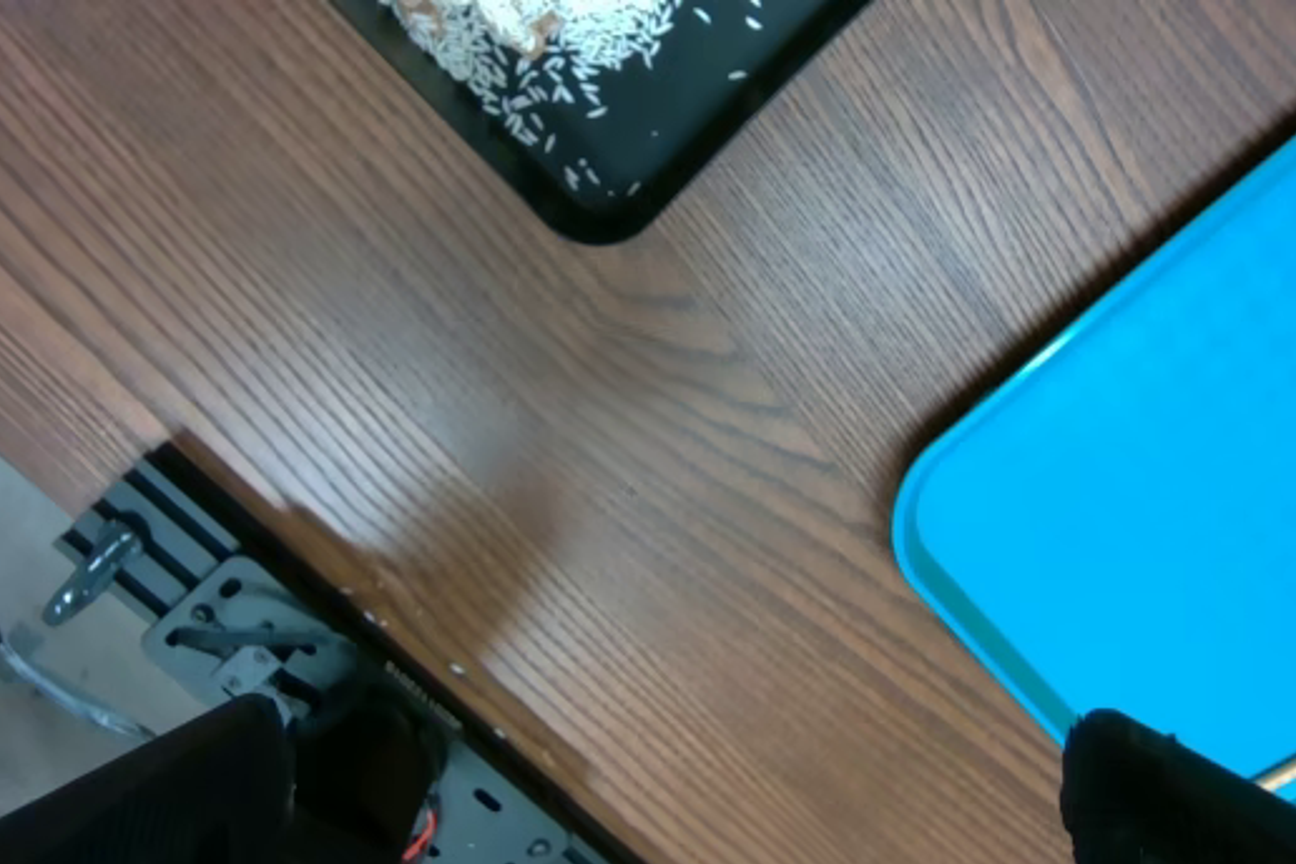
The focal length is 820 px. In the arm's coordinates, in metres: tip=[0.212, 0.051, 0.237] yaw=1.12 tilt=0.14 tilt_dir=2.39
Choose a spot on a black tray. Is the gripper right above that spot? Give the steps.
Black tray: pixel (674, 104)
Where the gripper would land: (654, 344)
Offset right in the image ≈ 0.008 m
Offset up in the image ≈ 0.089 m
Image right, in the arm's axes = (cos(yaw), sin(yaw)) = (cos(1.12), sin(1.12)) = (0.436, 0.900)
Image up, in the arm's axes = (-sin(yaw), cos(yaw)) = (-0.900, 0.436)
Move = offset right × image right + offset up × image up = 0.008 × (0.436, 0.900) + 0.089 × (-0.900, 0.436) = (-0.077, 0.046) m
Target = tip + move = (0.212, 0.051) + (-0.077, 0.046) = (0.135, 0.097) m
Distance to move = √((-0.077)² + 0.046²) = 0.090 m
Lined up (within 0.02 m)? 0.090 ≥ 0.02, so no
